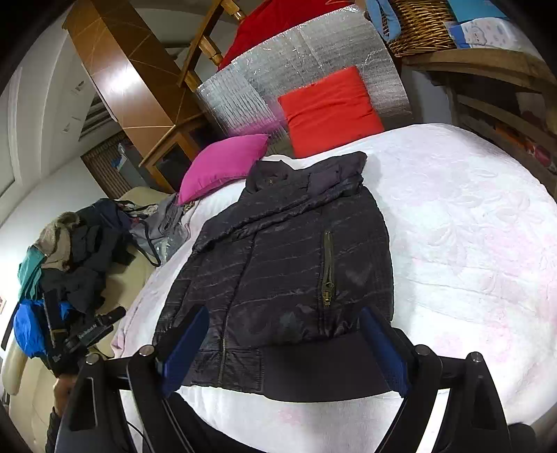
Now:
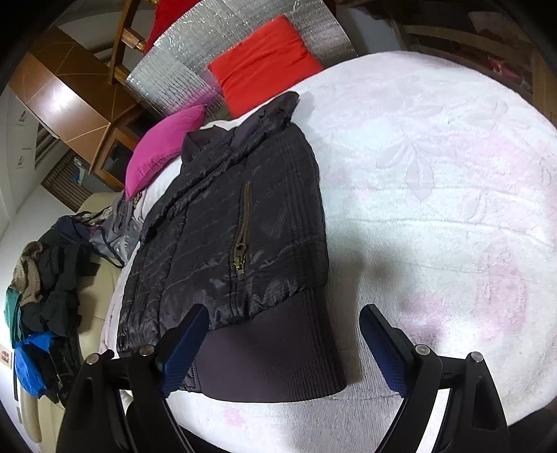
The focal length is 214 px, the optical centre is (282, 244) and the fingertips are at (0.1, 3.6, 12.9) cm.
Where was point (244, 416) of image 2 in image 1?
[302, 415]
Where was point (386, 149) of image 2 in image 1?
[436, 230]
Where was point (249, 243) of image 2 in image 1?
[335, 283]
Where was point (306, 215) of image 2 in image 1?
[385, 273]
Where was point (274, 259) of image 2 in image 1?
[358, 299]
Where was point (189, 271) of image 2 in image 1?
[271, 294]
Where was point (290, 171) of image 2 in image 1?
[371, 235]
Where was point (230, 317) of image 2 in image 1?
[316, 336]
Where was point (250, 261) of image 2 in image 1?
[336, 297]
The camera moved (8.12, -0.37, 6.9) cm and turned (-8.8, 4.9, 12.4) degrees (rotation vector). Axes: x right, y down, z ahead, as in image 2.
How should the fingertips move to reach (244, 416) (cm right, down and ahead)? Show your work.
Same point in image 1: (302, 415)
Lens distortion: too large to triangulate
Estimated depth ≈ 14.2 cm
Right of the camera ≈ -3.3 cm
Down from the camera ≈ 15.1 cm
From the fingertips = (right, down, depth) − fingertips = (-3.3, 15.1, 14.2) − (0.1, 3.6, 12.9) = (-3.4, 11.5, 1.3) cm
Would the fingertips close on that exact spot? no
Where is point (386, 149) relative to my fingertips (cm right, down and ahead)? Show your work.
Same point in image 1: (436, 230)
Lens distortion: too large to triangulate
Estimated depth ≈ 19.3 cm
Right of the camera ≈ 11.1 cm
Down from the camera ≈ -10.2 cm
From the fingertips = (right, down, depth) − fingertips = (11.1, -10.2, 19.3) − (0.1, 3.6, 12.9) = (11.0, -13.8, 6.4) cm
Would the fingertips close on that exact spot? no
